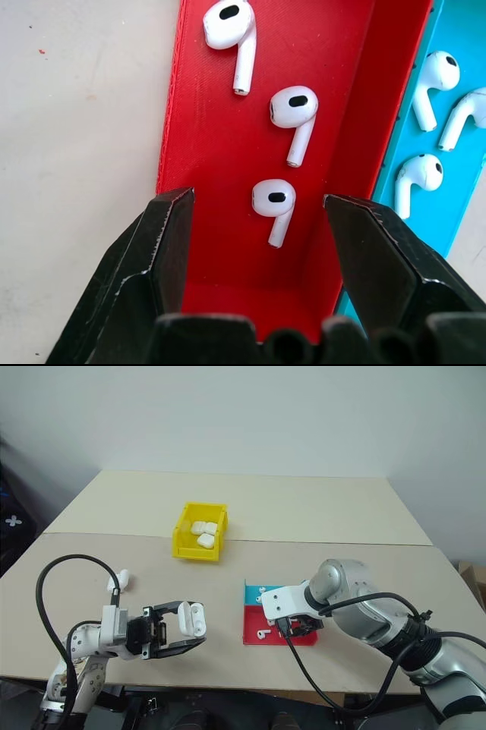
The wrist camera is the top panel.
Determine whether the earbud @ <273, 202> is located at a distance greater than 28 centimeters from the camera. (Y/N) N
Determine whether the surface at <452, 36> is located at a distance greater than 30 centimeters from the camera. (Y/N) N
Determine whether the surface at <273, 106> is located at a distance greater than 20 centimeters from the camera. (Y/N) N
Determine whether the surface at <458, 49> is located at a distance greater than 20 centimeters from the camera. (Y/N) N
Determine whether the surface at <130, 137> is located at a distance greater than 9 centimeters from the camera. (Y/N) Y
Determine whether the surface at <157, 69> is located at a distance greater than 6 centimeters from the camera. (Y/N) Y
